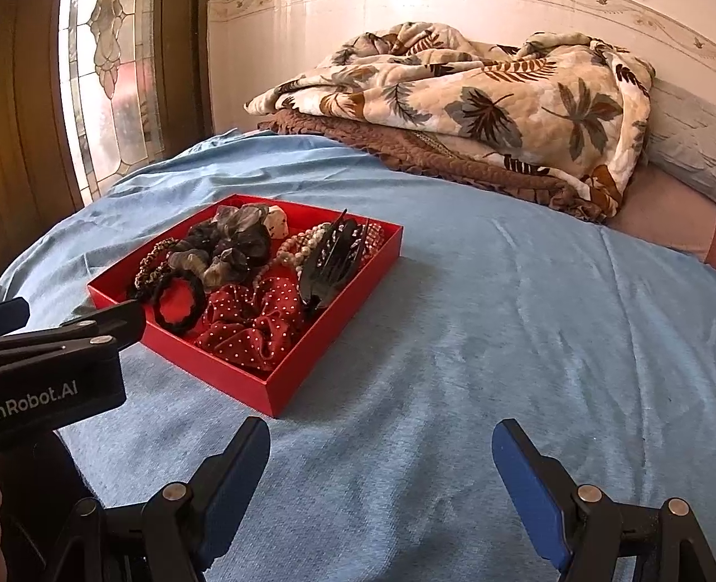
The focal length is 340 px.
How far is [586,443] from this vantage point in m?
0.180

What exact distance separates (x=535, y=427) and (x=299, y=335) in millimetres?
178

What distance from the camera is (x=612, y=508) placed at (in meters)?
0.053

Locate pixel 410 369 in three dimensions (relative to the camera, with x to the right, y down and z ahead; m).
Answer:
(0.037, 0.056, 0.240)

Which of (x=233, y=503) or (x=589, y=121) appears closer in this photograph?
(x=233, y=503)

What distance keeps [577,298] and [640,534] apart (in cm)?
33.6

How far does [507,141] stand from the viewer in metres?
0.522

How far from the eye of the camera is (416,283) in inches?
13.17

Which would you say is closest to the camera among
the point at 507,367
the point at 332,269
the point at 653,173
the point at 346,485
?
the point at 346,485

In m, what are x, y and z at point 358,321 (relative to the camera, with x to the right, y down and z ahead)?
(0.001, 0.025, 0.283)

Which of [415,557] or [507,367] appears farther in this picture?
[507,367]

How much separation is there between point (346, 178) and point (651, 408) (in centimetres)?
55.9

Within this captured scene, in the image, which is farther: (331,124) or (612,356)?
(331,124)

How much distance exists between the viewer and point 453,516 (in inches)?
5.84

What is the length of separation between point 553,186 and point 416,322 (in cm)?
45.7

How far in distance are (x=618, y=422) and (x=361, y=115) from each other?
0.662 meters

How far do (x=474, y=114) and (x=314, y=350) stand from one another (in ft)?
1.693

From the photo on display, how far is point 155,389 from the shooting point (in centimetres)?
21.3

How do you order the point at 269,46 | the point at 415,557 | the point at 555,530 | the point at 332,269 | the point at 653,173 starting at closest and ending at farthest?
the point at 555,530, the point at 415,557, the point at 332,269, the point at 653,173, the point at 269,46

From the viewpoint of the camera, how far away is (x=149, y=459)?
174mm

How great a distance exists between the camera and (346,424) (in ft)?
0.652

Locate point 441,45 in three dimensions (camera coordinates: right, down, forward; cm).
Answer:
(19.7, -64.0, 69.7)

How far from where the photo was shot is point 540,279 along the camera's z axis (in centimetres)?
35.0
